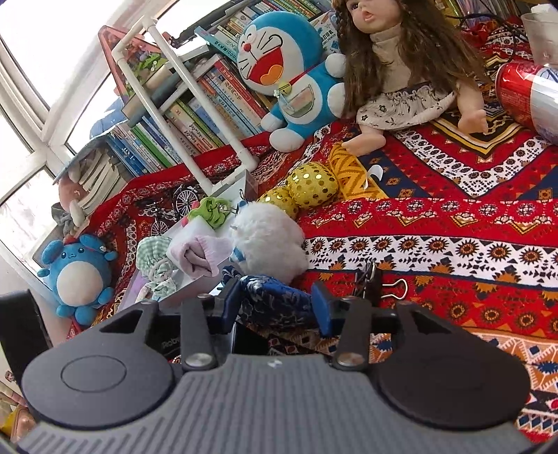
point-to-point distance the point at (345, 196)–the point at (266, 139) (centimeters) ... 31.2
point-to-point distance the point at (191, 30)–the point at (345, 21) (centimeters) ... 39.1
point-to-point distance the point at (465, 45)–the point at (466, 170) (centimeters) ... 14.0
